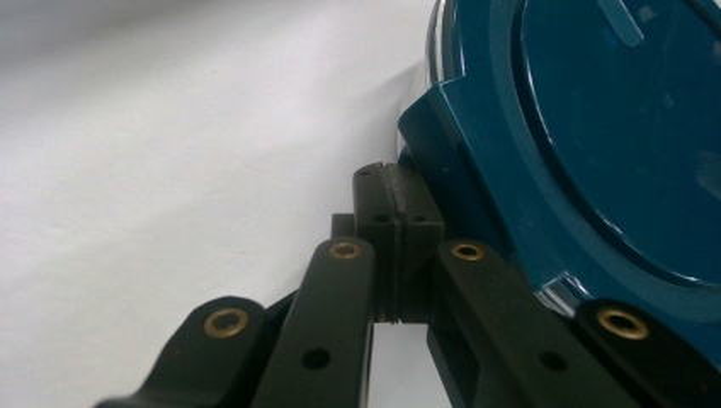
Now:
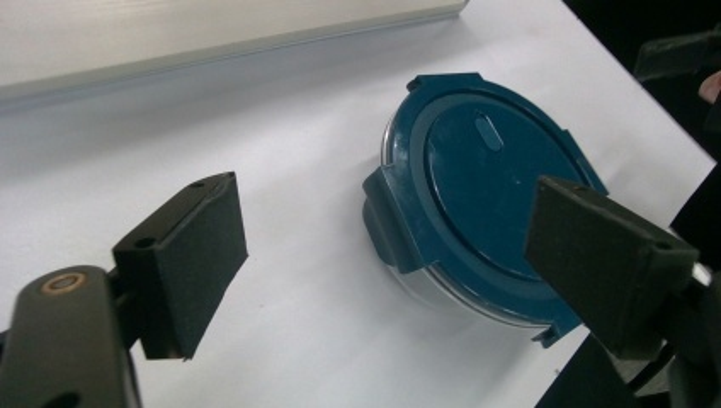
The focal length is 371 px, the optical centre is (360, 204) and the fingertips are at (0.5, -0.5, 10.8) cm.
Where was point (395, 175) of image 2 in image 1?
[467, 102]
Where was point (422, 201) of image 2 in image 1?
[520, 150]
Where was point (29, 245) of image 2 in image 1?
out of view
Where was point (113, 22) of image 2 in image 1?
out of view
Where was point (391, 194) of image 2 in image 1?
[464, 141]
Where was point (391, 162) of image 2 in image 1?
[458, 74]
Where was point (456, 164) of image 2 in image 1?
[571, 67]
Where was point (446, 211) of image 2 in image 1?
[564, 164]
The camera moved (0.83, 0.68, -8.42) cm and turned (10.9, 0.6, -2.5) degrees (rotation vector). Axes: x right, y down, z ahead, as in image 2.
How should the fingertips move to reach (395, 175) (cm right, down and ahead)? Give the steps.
Match in image 1: (467, 102)
Lens distortion: small
Without the rotation = (467, 102) rotated by (-10.9, -0.6, 2.5) degrees = (462, 180)
Shift in x = 462 - 395 = 67 px
Pixels from centre = 462 - 360 = 102 px
Depth = (focal length * move right - pixels from centre * move ahead) / shift = (371 * 0.83 - 102 * (-8.42)) / 67 = (307.93 - (-858.84)) / 67 = 1166.77 / 67 = 17.4 cm
Right of the camera = (x - centre x) * depth / focal length = (395 - 360) * 17.4 / 371 = 1.6 cm
Down from the camera = (y - centre y) * depth / focal length = (175 - 204) * 17.4 / 371 = -1.4 cm
Offset = (right, down, depth) - fingertips = (1.6, -1.4, 17.4) - (0.5, -0.5, 10.8) = (1.1, -0.9, 6.6) cm
Between the fingers? no
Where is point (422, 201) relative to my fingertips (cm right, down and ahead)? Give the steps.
Match in image 1: (520, 150)
Lens distortion: small
Without the rotation = (520, 150) rotated by (-10.9, -0.6, 2.5) degrees = (515, 228)
Shift in x = 515 - 422 = 93 px
Pixels from centre = 515 - 360 = 155 px
Depth = (focal length * move right - pixels from centre * move ahead) / shift = (371 * 0.83 - 155 * (-8.42)) / 93 = (307.93 - (-1305.1)) / 93 = 1613.03 / 93 = 17.3 cm
Right of the camera = (x - centre x) * depth / focal length = (422 - 360) * 17.3 / 371 = 2.9 cm
Down from the camera = (y - centre y) * depth / focal length = (201 - 204) * 17.3 / 371 = -0.1 cm
Offset = (right, down, depth) - fingertips = (2.9, -0.1, 17.3) - (0.5, -0.5, 10.8) = (2.4, 0.4, 6.5) cm
Between the fingers? no
